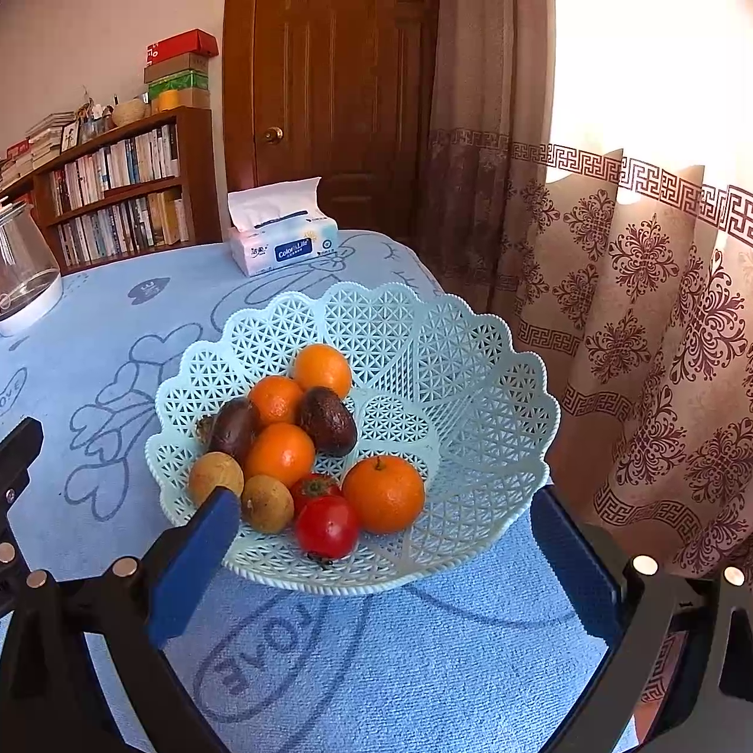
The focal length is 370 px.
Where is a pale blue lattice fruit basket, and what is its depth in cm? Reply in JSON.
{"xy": [443, 393], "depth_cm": 24.1}
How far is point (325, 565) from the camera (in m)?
0.139
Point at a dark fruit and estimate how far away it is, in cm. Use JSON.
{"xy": [327, 420], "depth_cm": 18.6}
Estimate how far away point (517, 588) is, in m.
0.148
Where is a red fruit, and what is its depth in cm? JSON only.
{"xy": [327, 522], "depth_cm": 14.1}
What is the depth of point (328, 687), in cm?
11.3
